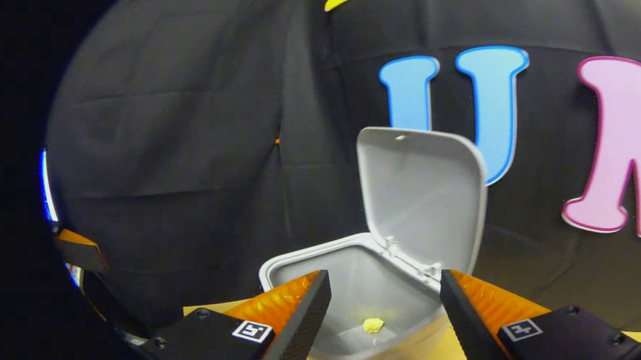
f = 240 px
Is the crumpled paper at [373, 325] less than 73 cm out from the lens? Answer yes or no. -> yes
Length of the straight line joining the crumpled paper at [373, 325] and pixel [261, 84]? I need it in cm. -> Looks like 88.9 cm.
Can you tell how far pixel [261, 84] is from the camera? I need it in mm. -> 755 mm or so.
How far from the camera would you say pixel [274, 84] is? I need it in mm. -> 782 mm from the camera.
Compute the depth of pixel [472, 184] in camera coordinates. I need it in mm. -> 178 mm from the camera.
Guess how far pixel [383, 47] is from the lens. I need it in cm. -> Approximately 49.2 cm.
